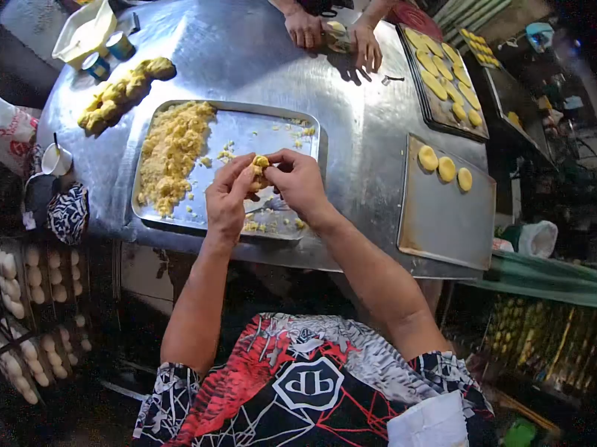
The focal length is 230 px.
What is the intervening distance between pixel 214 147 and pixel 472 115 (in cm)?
89.5

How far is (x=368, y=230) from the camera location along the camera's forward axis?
0.524 metres

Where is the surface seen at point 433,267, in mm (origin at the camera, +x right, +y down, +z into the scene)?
(375, 118, 545)

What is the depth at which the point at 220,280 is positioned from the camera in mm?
340

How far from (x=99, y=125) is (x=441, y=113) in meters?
1.035

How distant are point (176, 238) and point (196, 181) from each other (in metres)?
0.134

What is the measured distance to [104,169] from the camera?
42.5 cm

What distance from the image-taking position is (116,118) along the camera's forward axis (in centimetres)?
42.5

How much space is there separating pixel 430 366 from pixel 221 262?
13.33 inches

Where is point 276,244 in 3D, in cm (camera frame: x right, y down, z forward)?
(-4.7, 4.6, 49.3)

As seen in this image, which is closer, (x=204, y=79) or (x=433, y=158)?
(x=204, y=79)

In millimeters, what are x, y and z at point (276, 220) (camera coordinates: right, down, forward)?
(-49, -7, 498)

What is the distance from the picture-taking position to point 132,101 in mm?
419

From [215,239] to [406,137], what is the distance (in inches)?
22.19

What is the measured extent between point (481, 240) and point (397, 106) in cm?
49.0

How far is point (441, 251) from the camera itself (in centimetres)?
54.5

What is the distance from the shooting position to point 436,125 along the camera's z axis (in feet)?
1.903

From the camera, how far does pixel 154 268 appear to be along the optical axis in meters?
1.202

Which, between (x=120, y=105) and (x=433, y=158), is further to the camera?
(x=433, y=158)

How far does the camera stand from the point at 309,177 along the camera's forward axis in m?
0.348
